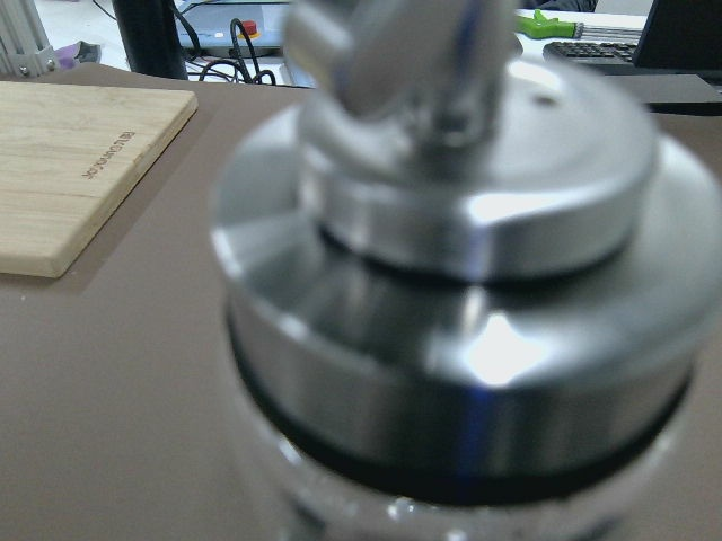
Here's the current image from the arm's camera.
I want to know how far the spot at (422, 20) is from the spot at (185, 85). Answer in m. Just the number.
=> 0.423
the spot at (183, 73) further than 1 m from cam
Write 1 for yes and 0 for no.
=> 0
What's the distance from my viewpoint to the spot at (185, 85)? Answer in m. Just the number.
=> 0.532
Estimate depth: the spot at (544, 272). Answer in m. Just the number.
=> 0.207
the depth at the spot at (422, 20)? Answer in m. Just the number.
=> 0.175
For my depth test, please say which of the spot at (115, 166) and the spot at (584, 210) is the farther object.
=> spot at (115, 166)
The spot at (115, 166) is how far from the spot at (43, 400)? Answer in m. Just the number.
=> 0.192
Say the depth of the spot at (43, 400). Answer in m. Just the number.
=> 0.254
